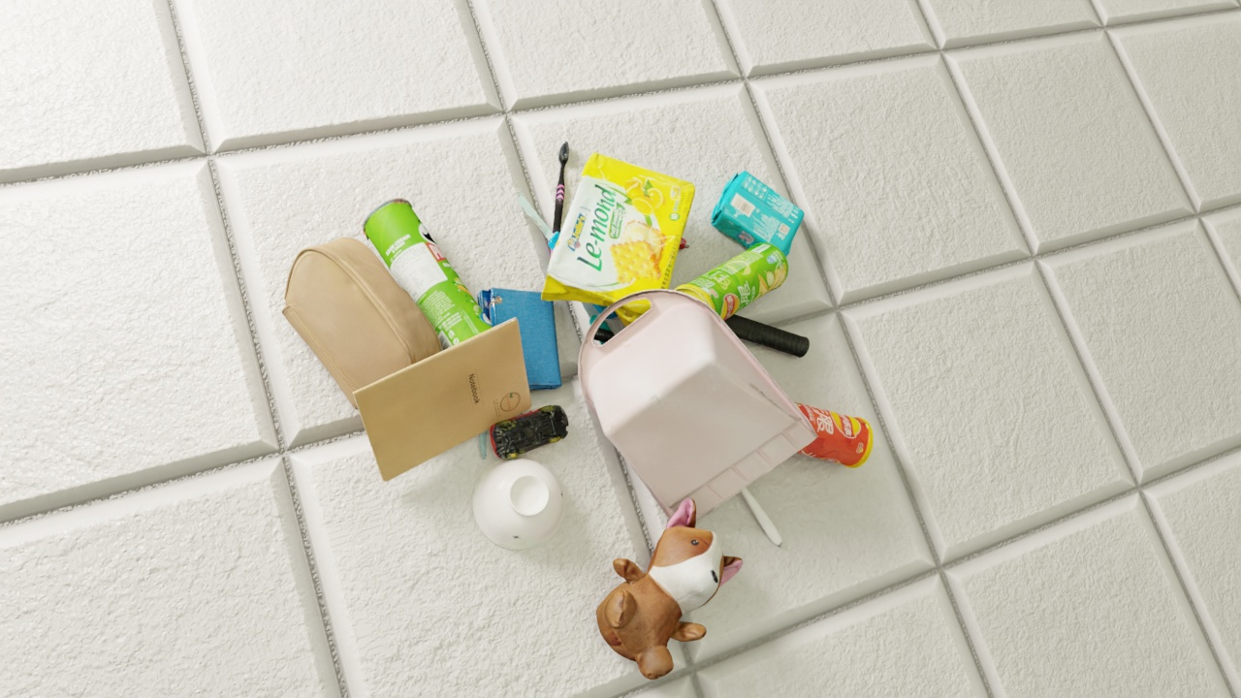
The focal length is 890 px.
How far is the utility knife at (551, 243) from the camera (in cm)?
122.2
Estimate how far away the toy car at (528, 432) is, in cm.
113.0
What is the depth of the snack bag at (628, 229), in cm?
119.1
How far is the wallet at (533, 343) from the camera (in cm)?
116.1
